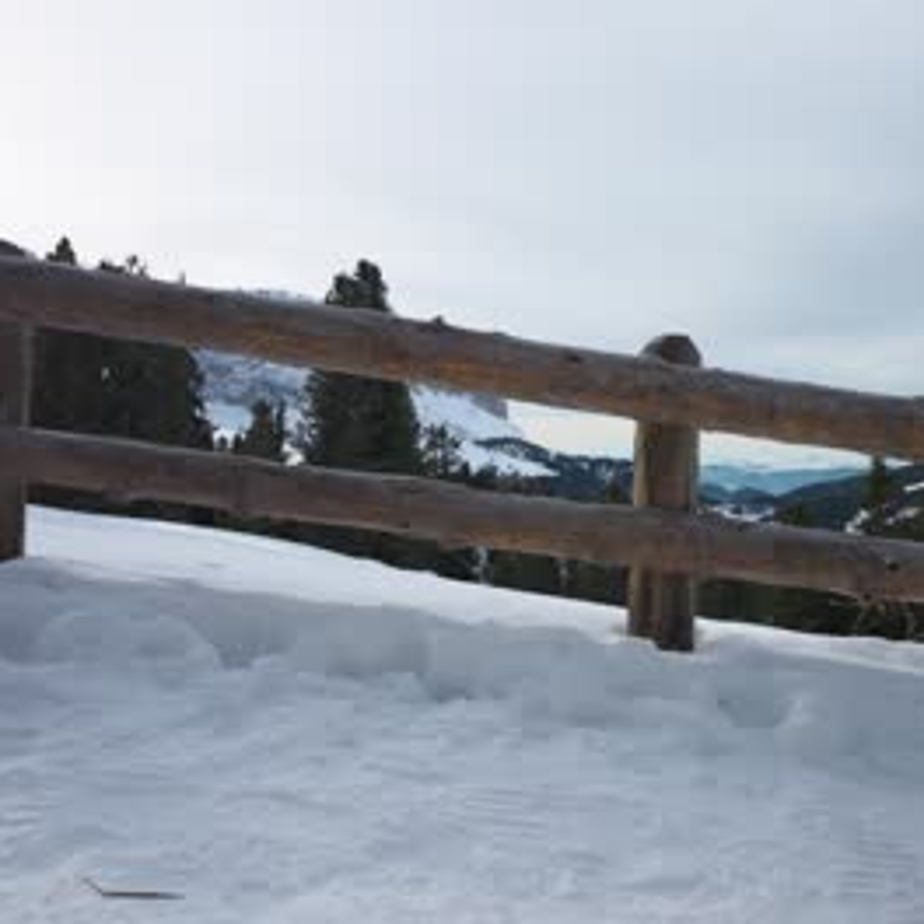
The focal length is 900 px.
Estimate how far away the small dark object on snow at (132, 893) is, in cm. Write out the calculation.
Opposite edges: (81, 882), (183, 898)
Actual size ≈ 19.8 cm
Size in pixels = √((183 - 81)² + (898 - 882)²) = 103 px
Depth = focal length × actual size / size in pixels = 900 × 19.8 / 103 = 173.0 cm
